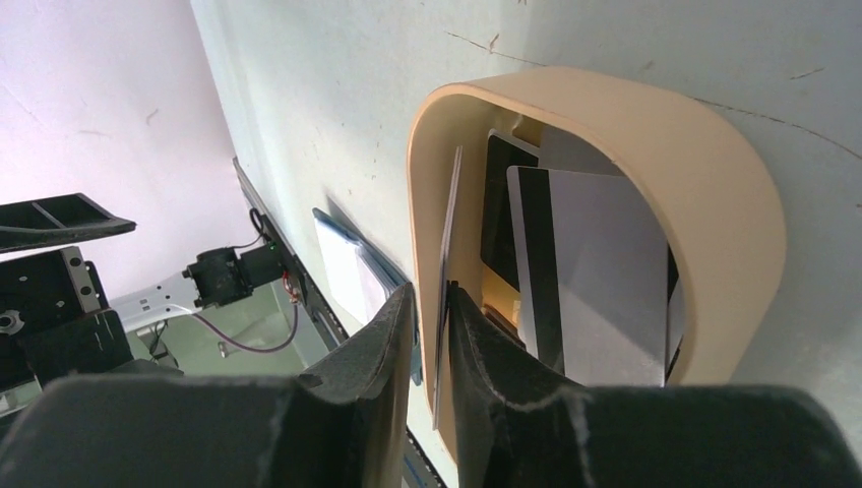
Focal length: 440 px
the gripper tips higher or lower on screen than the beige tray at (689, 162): lower
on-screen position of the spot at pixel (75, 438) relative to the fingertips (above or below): below
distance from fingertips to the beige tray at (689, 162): 8.9 cm
